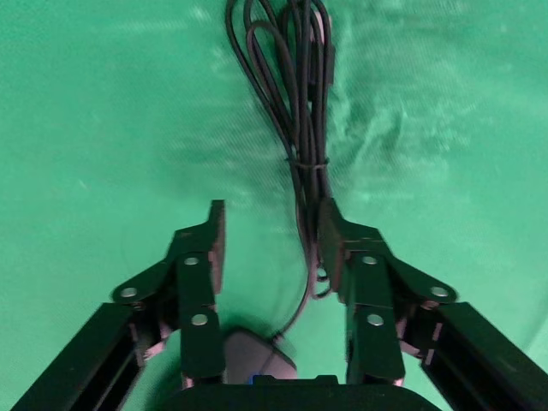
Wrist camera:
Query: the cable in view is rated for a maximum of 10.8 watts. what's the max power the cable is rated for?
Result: 10.8 watts
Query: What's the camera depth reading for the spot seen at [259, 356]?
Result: Approx. 200 mm
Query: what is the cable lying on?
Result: a green surface
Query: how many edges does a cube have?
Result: 12 edges
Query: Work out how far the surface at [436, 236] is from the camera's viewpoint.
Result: Approx. 207 mm
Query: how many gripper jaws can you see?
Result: there are two gripper jaws.
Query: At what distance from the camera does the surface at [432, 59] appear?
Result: Approx. 176 mm
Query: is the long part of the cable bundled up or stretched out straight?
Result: it's bundled up in loops.
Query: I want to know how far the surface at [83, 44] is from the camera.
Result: Approx. 145 mm
